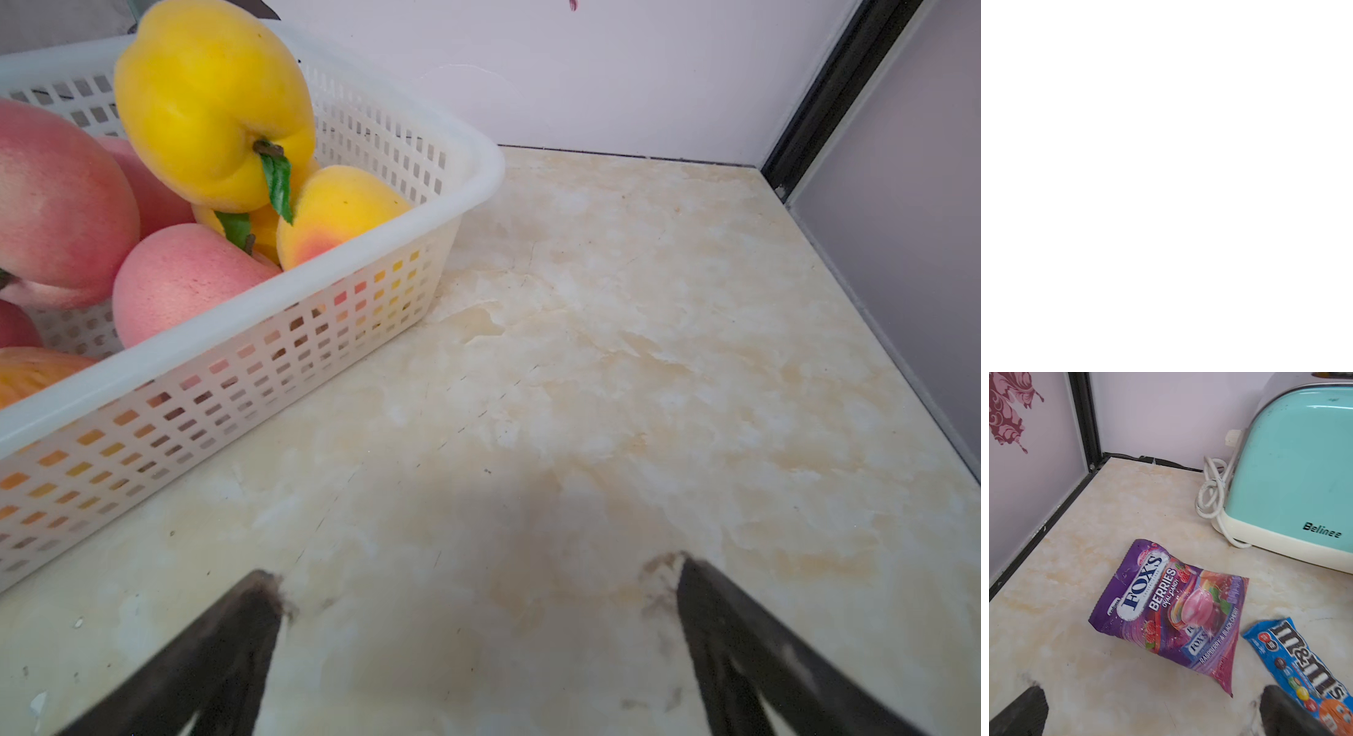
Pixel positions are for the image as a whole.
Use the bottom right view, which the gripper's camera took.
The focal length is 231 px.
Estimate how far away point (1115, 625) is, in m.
0.252
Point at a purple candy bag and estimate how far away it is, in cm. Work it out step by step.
Location: (1167, 615)
Edge pixels: (1113, 576), (1237, 636)
Size in the image = √((1237 − 1113)² + (636 − 576)²) = 138 px
Real size ≈ 15.3 cm
Depth = focal length × real size ÷ size in the image = 231 × 15.3 ÷ 138 = 25.6 cm
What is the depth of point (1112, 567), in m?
0.324
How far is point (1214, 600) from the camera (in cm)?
26.4
